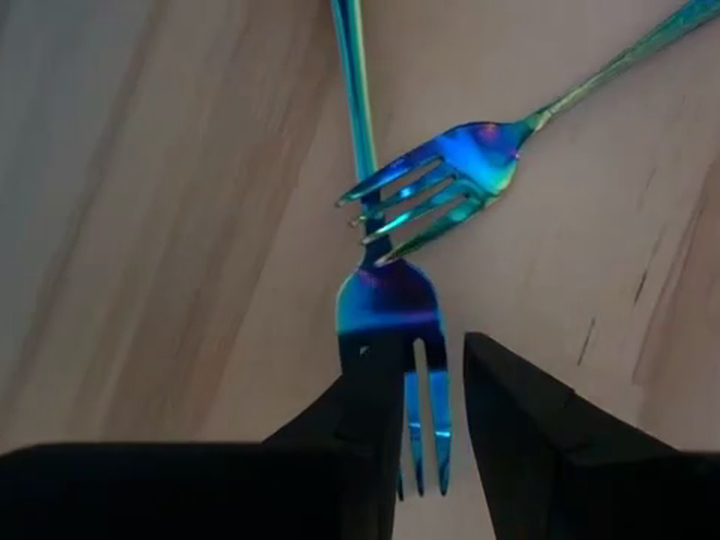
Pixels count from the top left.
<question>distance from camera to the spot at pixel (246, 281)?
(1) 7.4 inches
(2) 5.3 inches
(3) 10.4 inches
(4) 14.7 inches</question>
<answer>2</answer>
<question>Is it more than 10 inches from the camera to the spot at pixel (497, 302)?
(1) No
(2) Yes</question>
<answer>1</answer>
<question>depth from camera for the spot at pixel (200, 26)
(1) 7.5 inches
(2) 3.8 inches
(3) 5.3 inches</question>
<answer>3</answer>
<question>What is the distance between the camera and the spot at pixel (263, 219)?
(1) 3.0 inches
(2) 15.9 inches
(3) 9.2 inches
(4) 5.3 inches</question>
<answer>4</answer>
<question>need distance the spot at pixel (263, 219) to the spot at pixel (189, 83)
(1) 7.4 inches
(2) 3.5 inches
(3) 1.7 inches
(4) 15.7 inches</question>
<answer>3</answer>
